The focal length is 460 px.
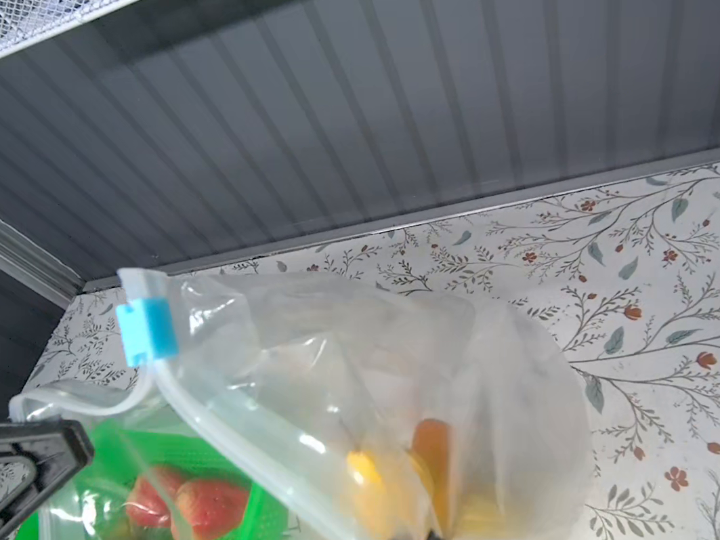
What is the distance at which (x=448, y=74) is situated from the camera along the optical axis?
508 mm

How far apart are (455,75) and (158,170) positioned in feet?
1.414

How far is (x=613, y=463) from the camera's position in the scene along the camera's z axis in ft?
1.159

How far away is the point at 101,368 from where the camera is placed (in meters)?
0.730

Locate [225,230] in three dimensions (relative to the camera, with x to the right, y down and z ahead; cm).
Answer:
(-20.9, -5.6, 76.8)

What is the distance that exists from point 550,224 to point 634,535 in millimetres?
321

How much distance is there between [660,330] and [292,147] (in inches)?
18.72

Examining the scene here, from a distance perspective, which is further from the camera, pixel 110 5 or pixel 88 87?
pixel 88 87

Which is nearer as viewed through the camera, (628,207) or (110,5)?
(110,5)

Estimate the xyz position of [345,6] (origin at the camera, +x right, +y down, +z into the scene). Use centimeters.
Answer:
(-1.0, -24.3, 47.8)

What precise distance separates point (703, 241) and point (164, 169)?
0.676 meters

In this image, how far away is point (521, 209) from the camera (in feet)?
1.838

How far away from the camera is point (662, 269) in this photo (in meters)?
0.431

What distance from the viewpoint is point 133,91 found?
1.968 ft

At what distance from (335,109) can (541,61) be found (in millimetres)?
238

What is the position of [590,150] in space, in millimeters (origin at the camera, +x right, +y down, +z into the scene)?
(286, -137, 542)

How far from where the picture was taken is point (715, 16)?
414 mm

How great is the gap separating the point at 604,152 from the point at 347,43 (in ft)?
1.072

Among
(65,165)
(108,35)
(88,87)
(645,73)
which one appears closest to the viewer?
(645,73)

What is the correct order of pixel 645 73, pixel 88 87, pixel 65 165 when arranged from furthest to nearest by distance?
1. pixel 65 165
2. pixel 88 87
3. pixel 645 73

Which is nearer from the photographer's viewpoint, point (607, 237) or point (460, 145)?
point (607, 237)

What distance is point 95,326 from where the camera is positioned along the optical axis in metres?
0.805

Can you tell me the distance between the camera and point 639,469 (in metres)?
0.342
